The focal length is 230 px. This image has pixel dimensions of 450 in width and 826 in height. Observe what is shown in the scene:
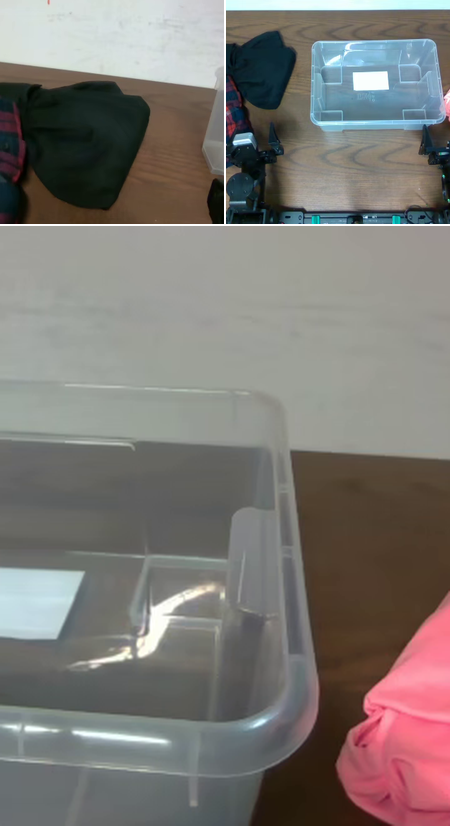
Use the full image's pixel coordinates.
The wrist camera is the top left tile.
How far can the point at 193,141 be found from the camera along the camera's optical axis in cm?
42.2

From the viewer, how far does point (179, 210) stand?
293mm

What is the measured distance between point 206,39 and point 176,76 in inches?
4.28

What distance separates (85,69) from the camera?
61.5cm

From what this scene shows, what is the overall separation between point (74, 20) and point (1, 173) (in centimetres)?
42.3

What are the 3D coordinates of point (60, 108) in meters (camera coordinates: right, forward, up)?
(-0.081, 0.359, 0.005)

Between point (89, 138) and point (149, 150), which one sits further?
point (149, 150)

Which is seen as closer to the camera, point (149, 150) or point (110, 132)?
point (110, 132)

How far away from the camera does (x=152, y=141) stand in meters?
0.404

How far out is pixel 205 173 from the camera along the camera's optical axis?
35.7 centimetres

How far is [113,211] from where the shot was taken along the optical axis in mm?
278

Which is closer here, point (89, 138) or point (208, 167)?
point (89, 138)

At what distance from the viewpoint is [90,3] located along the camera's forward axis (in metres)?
0.529

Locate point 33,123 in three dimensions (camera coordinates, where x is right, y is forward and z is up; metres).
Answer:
(-0.112, 0.322, -0.017)

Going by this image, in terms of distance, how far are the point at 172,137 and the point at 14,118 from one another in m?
0.269

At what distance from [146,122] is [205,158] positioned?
0.352 ft

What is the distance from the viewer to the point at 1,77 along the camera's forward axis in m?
0.545
